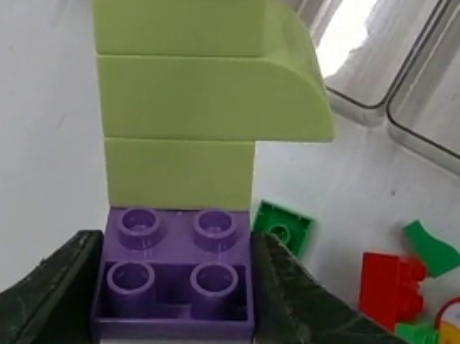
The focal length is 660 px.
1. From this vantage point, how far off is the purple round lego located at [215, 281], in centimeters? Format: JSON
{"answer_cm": 13.1}
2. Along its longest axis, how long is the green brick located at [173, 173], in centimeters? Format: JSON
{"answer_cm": 3.2}
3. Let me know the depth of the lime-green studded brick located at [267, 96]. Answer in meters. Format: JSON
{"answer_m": 0.129}
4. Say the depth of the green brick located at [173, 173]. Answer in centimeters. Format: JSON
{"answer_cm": 14.2}
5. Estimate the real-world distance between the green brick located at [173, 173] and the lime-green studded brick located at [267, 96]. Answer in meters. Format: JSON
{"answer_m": 0.027}
